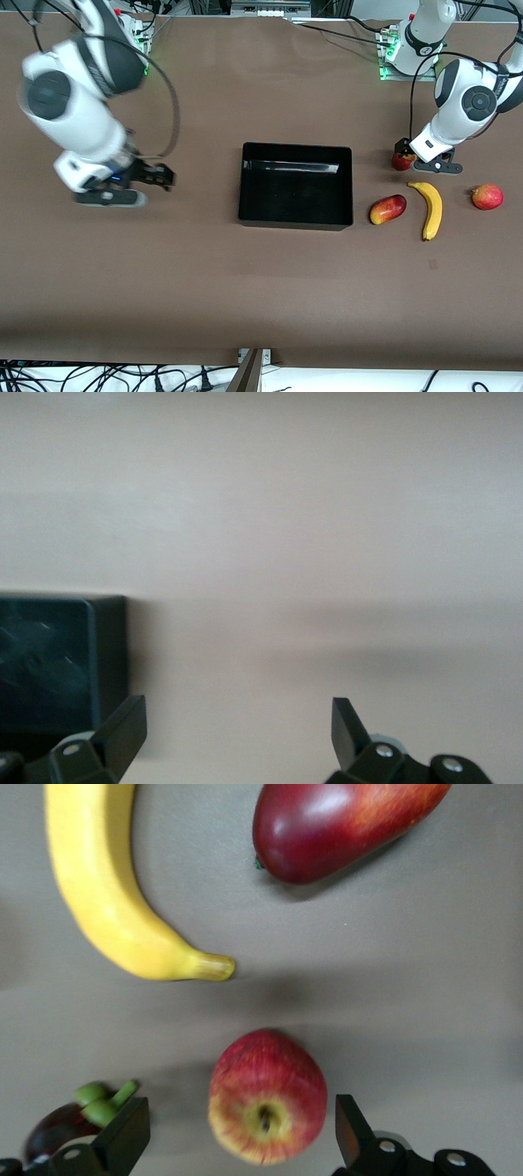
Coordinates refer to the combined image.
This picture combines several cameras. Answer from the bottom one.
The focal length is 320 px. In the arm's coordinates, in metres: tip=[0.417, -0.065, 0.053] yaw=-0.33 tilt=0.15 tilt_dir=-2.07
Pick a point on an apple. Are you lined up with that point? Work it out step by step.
Apple: pixel (267, 1096)
Spot straight below the gripper: (246, 1088)
Gap right in the image ≈ 0.012 m
Gap up in the image ≈ -0.005 m
Image right, in the arm's axes = (cos(yaw), sin(yaw)) = (cos(-0.33), sin(-0.33)) = (0.946, -0.324)
Image up, in the arm's axes = (-sin(yaw), cos(yaw)) = (0.324, 0.946)
Move = gap right · image right + gap up · image up = 0.012 · (0.946, -0.324) + (-0.005) · (0.324, 0.946) = (0.010, -0.009) m
Goal = tip + move = (0.417, -0.065) + (0.010, -0.009) = (0.427, -0.074) m
Distance to move = √(0.010² + (-0.009)²) = 0.013 m
Lined up (within 0.02 m)? 0.013 < 0.02, so yes
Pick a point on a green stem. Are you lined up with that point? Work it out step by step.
Green stem: pixel (101, 1112)
Spot straight below the gripper: (246, 1088)
Gap right in the image ≈ -0.097 m
Gap up in the image ≈ -0.030 m
Image right, in the arm's axes = (cos(yaw), sin(yaw)) = (cos(-0.33), sin(-0.33)) = (0.946, -0.324)
Image up, in the arm's axes = (-sin(yaw), cos(yaw)) = (0.324, 0.946)
Move = gap right · image right + gap up · image up = -0.097 · (0.946, -0.324) + (-0.030) · (0.324, 0.946) = (-0.101, 0.003) m
Goal = tip + move = (0.417, -0.065) + (-0.101, 0.003) = (0.316, -0.062) m
Distance to move = √((-0.101)² + 0.003²) = 0.101 m
Lined up (within 0.02 m)? 0.101 ≥ 0.02, so no
